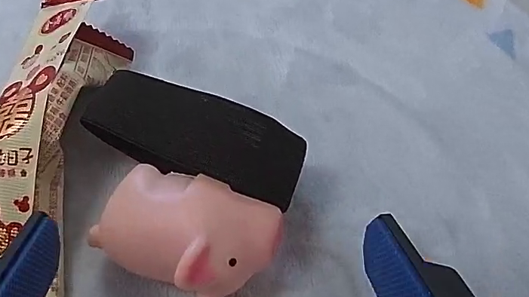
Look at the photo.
Suppose the lens faces south horizontally: is the pink rubber pig toy more to the west or east of the image centre?
=> east
Relative to the pink rubber pig toy, is the camera's pointing error a leftward one?
=> no
